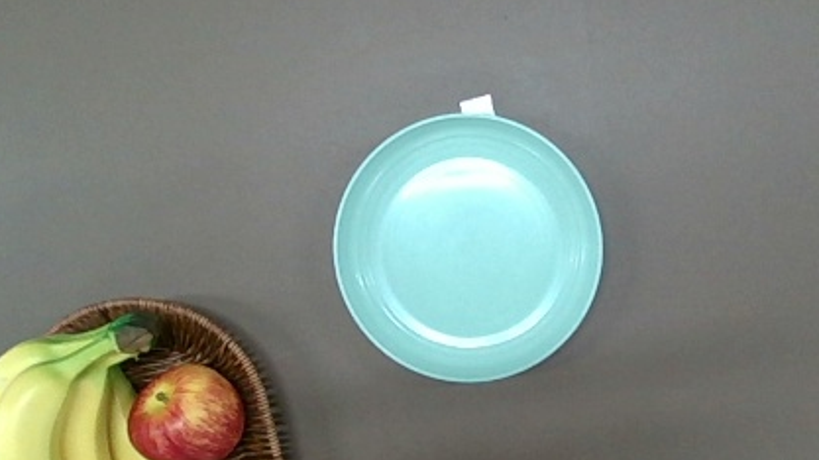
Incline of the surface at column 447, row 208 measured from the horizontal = 1 degree
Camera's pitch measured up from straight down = 8 degrees
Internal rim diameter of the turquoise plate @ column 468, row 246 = 7.3 inches
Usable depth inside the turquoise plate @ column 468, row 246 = 0.7 inches
